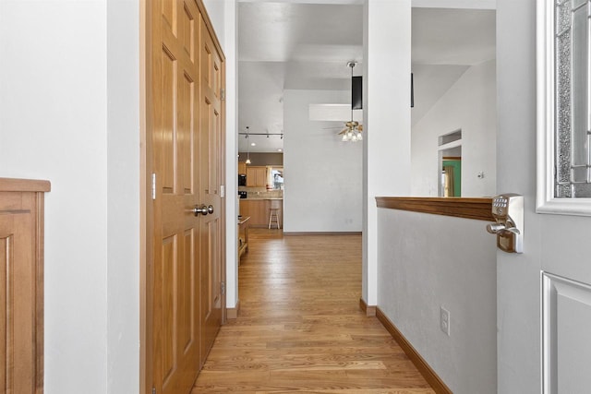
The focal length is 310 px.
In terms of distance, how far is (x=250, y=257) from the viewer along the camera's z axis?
474 centimetres

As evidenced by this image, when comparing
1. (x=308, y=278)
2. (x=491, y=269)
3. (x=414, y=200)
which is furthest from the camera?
(x=308, y=278)

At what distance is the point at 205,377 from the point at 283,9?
13.2 ft

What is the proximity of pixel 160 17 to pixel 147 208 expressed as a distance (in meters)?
0.69

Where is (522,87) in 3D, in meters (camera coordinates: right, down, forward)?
(0.47, -0.23, 0.65)

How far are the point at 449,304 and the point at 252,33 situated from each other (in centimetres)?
440

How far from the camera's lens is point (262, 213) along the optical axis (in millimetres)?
9000

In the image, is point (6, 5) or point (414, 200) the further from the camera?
point (414, 200)

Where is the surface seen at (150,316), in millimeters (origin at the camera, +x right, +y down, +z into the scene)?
(-497, 411, 1075)

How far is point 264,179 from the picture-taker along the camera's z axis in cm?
1332

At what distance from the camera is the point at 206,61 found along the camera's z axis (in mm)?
1891

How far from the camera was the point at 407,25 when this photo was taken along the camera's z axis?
2.68m

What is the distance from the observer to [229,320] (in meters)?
2.44

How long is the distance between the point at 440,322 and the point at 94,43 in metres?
1.77

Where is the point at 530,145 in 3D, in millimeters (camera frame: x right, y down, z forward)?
(473, -104, 633)

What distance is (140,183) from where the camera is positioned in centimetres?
102

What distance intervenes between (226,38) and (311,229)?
5290 millimetres

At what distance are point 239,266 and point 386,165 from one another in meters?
2.44

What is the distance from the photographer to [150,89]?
1.05 meters

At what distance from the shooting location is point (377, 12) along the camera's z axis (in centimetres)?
266

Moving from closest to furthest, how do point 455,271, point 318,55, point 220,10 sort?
1. point 455,271
2. point 220,10
3. point 318,55

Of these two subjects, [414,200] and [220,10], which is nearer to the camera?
[414,200]

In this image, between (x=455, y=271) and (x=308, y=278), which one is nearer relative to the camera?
(x=455, y=271)
